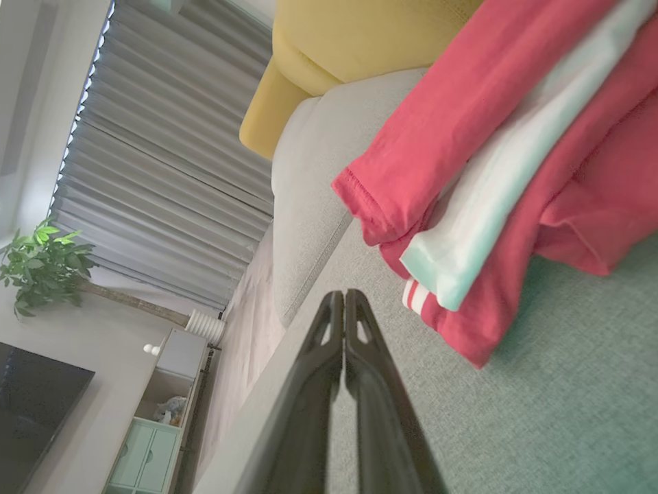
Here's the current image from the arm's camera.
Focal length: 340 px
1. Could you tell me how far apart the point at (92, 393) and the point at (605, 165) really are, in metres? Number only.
3.25
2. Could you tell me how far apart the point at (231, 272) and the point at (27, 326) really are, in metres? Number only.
1.87
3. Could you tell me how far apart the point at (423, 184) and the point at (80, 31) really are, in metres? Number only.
4.03
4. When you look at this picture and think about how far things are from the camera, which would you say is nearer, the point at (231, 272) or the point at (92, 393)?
point at (92, 393)
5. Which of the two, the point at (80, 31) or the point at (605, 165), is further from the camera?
point at (80, 31)
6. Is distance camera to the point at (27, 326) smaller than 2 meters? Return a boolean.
False
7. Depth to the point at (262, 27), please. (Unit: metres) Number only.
3.22
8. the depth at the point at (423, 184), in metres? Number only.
0.16
